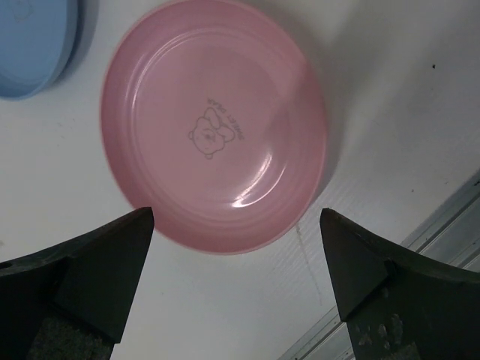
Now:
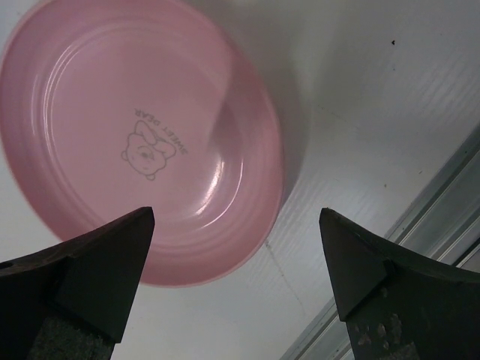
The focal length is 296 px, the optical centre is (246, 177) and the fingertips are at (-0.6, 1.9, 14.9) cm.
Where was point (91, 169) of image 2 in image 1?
[161, 143]
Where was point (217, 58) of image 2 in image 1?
[284, 65]
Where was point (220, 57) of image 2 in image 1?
[287, 65]
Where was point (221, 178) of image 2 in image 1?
[268, 165]
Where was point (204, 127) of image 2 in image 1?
[262, 120]
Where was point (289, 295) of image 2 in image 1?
[310, 283]
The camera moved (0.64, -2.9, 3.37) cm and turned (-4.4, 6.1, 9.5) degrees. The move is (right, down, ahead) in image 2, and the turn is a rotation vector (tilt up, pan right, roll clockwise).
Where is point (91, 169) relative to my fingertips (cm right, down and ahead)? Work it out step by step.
Same point in image 1: (161, 143)
Lens distortion: small
Corrected for the turn = (161, 143) rotated by (4.4, -6.1, -9.5) degrees = (118, 136)
Shift in y = 136 - 169 = -33 px
Pixels from centre = 136 - 177 = -41 px
Depth = (focal length × move down - pixels from centre × move ahead) / shift = (296 × (-2.9) - (-41) × 3.37) / (-33) = (-858.4 - (-138.17)) / (-33) = -720.23 / (-33) = 21.8 cm
Right of the camera = (x - centre x) × depth / focal length = (91 - 246) × 21.8 / 296 = -11.4 cm
Down from the camera = (y - centre y) × depth / focal length = (169 - 177) × 21.8 / 296 = -0.6 cm
From the fingertips = (right, down, depth) - fingertips = (-11.4, -0.6, 21.8) - (-0.6, 1.9, 14.9) = (-10.8, -2.5, 6.9) cm
Between the fingers? no
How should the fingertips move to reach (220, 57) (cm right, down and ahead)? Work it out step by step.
Same point in image 1: (287, 65)
Lens distortion: small
Corrected for the turn = (287, 65) rotated by (4.4, -6.1, -9.5) degrees = (235, 36)
Shift in y = 36 - 57 = -21 px
Pixels from centre = 36 - 177 = -141 px
Depth = (focal length × move down - pixels from centre × move ahead) / shift = (296 × (-2.9) - (-141) × 3.37) / (-21) = (-858.4 - (-475.17)) / (-21) = -383.23 / (-21) = 18.2 cm
Right of the camera = (x - centre x) × depth / focal length = (220 - 246) × 18.2 / 296 = -1.6 cm
Down from the camera = (y - centre y) × depth / focal length = (57 - 177) × 18.2 / 296 = -7.4 cm
From the fingertips = (right, down, depth) - fingertips = (-1.6, -7.4, 18.2) - (-0.6, 1.9, 14.9) = (-1.0, -9.3, 3.3) cm
Between the fingers? no
